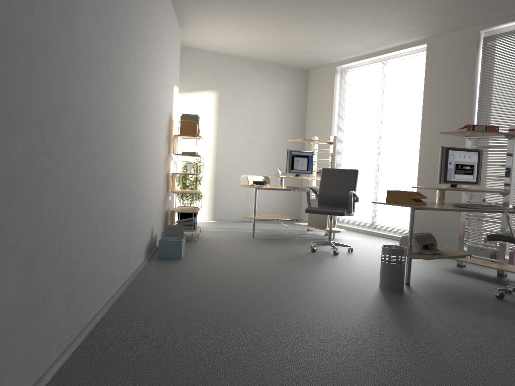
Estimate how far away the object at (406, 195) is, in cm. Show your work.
Opposite edges: (386, 194), (426, 196)
True size ≈ 37.2 cm
Apparent size = √((426 - 386)² + (196 - 194)²) = 40 px
Focal length ≈ 450 px
Depth = focal length · true size / apparent size = 450 · 37.2 / 40 = 418.5 cm
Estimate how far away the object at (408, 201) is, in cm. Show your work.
Opposite edges: (386, 200), (425, 202)
True size ≈ 37.3 cm
Apparent size = √((425 - 386)² + (202 - 200)²) = 39 px
Depth = focal length · true size / apparent size = 450 · 37.3 / 39 = 430.4 cm
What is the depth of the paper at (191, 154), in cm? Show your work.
Opposite edges: (181, 153), (198, 153)
True size ≈ 23.8 cm
Apparent size = 198 - 181 = 17 px
Depth = focal length · true size / apparent size = 450 · 23.8 / 17 = 630.0 cm
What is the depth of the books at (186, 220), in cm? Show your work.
Opposite edges: (176, 223), (196, 220)
True size ≈ 28.5 cm
Apparent size = √((196 - 176)² + (223 - 220)²) = 20 px
Depth = focal length · true size / apparent size = 450 · 28.5 / 20 = 641.2 cm
